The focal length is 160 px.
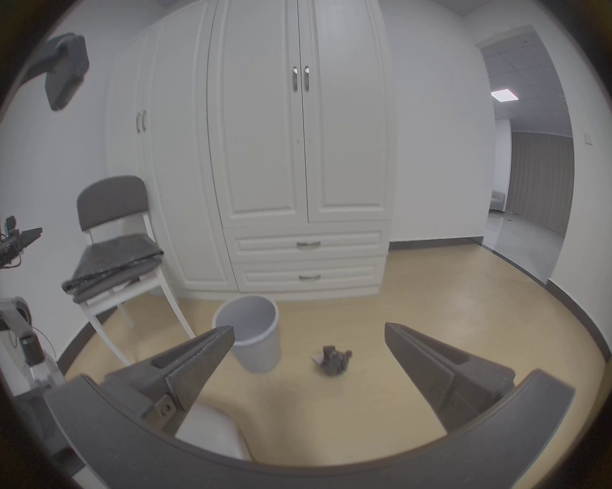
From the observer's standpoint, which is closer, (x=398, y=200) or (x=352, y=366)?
(x=352, y=366)

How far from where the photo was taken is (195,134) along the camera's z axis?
53.4 cm

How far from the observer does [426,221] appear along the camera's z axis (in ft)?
4.215

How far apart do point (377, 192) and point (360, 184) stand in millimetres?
87

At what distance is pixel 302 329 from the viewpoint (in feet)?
2.380

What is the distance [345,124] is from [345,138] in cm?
5.6

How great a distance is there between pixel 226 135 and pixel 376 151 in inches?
24.29

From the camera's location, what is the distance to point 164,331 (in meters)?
0.646

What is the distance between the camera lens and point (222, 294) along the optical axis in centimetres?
88.5

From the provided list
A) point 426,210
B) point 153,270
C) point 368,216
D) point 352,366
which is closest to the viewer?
point 153,270

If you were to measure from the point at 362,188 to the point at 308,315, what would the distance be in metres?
0.655

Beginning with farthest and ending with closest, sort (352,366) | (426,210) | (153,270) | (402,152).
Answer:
(426,210) > (402,152) > (352,366) > (153,270)

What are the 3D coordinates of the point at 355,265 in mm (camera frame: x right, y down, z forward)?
(253, 96, 807)

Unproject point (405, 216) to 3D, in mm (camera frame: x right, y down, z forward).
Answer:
(860, -253, 1271)

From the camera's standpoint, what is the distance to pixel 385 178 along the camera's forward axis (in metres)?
0.636

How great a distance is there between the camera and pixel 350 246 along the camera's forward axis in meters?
0.763

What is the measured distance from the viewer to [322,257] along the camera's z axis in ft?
2.578

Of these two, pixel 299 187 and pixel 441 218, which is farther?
pixel 441 218

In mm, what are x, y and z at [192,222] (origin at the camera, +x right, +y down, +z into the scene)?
(-549, -116, 698)

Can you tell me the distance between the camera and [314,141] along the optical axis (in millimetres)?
577

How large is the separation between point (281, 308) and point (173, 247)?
0.685m

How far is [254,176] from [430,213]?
58.15 inches

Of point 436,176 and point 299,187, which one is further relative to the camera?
point 436,176
